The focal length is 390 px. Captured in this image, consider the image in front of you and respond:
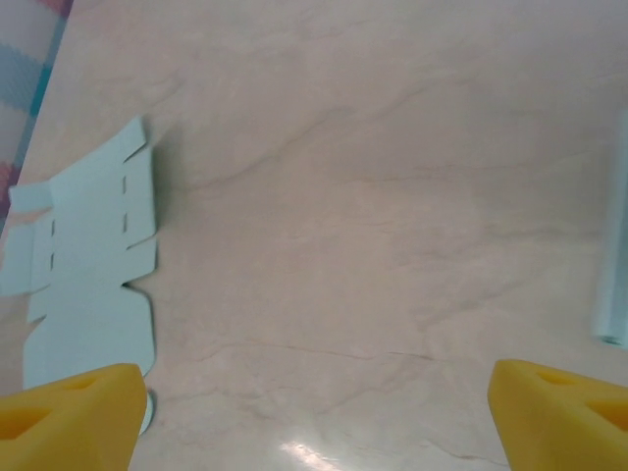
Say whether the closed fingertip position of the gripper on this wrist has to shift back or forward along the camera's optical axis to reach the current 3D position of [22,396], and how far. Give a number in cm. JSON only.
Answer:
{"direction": "back", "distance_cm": 1.9}

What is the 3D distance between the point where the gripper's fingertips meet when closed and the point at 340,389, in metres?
0.171

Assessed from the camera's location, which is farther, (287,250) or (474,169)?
(287,250)

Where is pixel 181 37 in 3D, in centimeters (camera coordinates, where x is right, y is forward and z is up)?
(-14.0, 41.7, 21.7)

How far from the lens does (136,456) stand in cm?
33.5

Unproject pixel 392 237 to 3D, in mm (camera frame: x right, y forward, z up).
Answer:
(54, 252, -1)

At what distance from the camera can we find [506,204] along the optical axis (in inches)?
8.66

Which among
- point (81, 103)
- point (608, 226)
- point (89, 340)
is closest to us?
point (608, 226)

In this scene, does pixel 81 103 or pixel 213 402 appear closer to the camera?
pixel 213 402

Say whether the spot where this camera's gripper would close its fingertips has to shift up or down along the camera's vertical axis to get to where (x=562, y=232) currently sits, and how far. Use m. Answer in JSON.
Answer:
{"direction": "up", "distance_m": 0.038}

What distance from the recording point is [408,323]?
236 millimetres

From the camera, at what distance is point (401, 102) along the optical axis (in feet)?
0.874

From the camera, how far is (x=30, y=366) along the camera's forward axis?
451 millimetres

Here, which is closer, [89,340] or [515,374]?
[515,374]

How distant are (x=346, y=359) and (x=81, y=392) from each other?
0.197 metres

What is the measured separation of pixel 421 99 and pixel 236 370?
23.9cm

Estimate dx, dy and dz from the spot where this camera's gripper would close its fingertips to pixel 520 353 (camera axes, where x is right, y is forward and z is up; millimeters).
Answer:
(111, 110, -27)

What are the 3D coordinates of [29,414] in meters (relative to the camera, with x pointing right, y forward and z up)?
(-0.052, 0.071, -0.033)

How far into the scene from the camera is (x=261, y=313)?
295mm

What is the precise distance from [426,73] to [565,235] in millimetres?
137

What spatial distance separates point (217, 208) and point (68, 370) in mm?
255

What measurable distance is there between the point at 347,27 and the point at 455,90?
0.110m

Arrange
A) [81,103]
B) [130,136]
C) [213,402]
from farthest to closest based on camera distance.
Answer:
[81,103] → [130,136] → [213,402]

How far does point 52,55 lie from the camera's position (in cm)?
63.9

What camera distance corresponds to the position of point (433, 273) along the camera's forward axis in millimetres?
234

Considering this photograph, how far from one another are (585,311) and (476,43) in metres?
0.174

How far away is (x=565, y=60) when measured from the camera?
0.218 m
